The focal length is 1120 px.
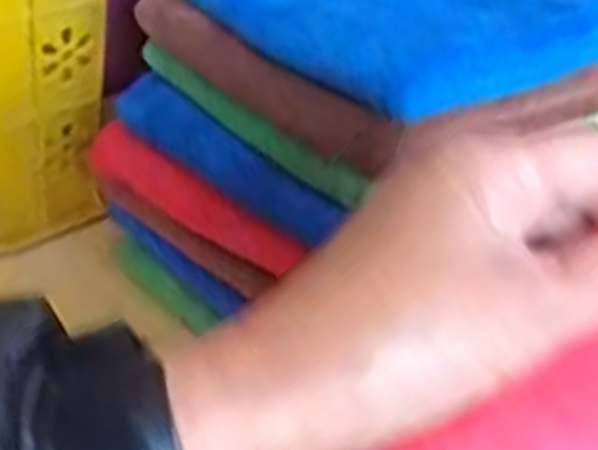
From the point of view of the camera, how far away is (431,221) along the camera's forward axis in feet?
0.89

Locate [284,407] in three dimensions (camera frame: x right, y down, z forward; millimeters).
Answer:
(-3, 43, 262)

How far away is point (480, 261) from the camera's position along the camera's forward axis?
0.877 ft

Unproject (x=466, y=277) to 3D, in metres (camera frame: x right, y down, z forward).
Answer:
(0.040, 0.012, 0.267)

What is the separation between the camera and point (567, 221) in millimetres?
295

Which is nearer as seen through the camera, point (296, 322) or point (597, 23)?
point (296, 322)

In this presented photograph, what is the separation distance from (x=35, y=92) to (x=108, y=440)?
369 mm

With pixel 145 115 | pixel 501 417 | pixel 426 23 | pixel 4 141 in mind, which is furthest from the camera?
pixel 4 141

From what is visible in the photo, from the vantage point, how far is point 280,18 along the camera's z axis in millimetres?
471

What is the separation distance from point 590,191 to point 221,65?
232 mm

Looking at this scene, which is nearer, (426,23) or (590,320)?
(590,320)

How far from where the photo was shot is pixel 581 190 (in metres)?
0.29

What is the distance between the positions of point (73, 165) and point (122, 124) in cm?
10.8

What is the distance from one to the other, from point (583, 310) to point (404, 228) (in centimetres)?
4.9

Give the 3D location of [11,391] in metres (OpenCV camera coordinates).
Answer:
(-0.069, 0.040, 0.262)

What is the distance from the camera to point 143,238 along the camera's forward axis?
59.1 centimetres

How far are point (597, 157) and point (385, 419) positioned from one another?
89 mm

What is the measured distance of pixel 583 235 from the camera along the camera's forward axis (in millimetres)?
296

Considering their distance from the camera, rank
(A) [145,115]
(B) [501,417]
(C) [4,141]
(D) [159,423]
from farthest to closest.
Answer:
(C) [4,141]
(A) [145,115]
(B) [501,417]
(D) [159,423]

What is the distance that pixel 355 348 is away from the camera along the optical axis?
262mm

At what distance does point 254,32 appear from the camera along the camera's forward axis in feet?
1.54

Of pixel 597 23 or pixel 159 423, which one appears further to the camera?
pixel 597 23

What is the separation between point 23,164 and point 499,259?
406 mm
